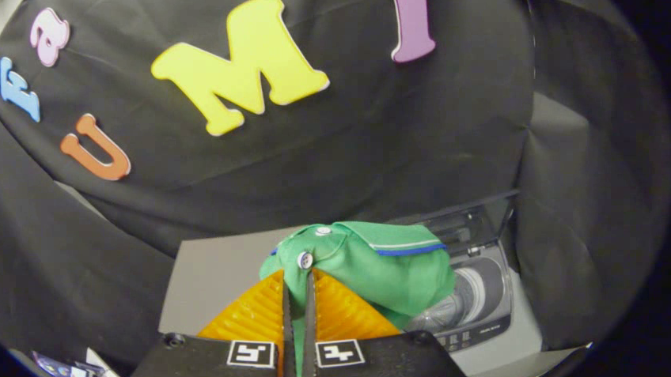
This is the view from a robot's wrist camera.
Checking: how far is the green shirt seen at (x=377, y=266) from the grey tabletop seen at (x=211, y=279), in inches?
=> 18.0 in
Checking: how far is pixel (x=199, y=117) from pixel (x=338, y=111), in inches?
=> 14.6 in
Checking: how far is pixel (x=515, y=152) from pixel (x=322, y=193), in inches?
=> 30.2 in
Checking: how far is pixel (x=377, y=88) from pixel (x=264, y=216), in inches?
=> 28.0 in
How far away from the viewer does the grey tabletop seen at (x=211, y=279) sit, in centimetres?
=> 46.2 cm
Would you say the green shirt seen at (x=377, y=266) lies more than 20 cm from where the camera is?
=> Nope
